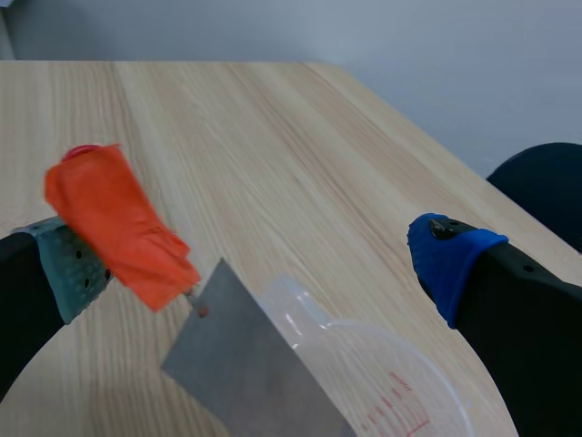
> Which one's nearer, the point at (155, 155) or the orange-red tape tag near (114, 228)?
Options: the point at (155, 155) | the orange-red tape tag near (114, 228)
the orange-red tape tag near (114, 228)
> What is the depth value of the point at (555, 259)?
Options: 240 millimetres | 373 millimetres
373 millimetres
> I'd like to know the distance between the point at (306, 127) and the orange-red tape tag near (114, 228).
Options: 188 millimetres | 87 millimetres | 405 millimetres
405 millimetres
